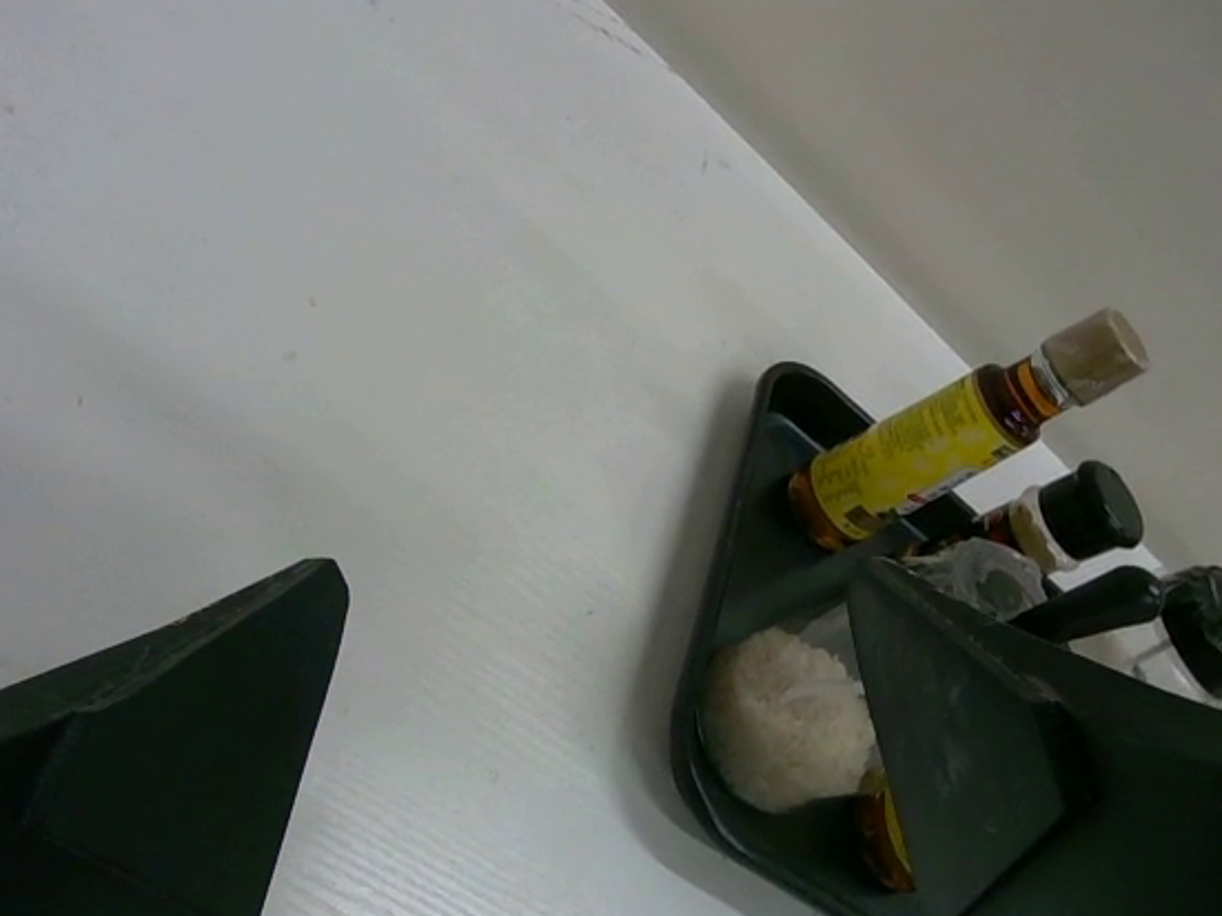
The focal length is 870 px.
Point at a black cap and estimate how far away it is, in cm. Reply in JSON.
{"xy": [1092, 515], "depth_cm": 35.5}
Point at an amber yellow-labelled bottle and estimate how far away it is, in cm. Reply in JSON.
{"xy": [959, 431], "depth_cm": 33.8}
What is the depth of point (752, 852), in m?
0.270
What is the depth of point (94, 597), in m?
0.209
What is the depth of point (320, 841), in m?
0.215
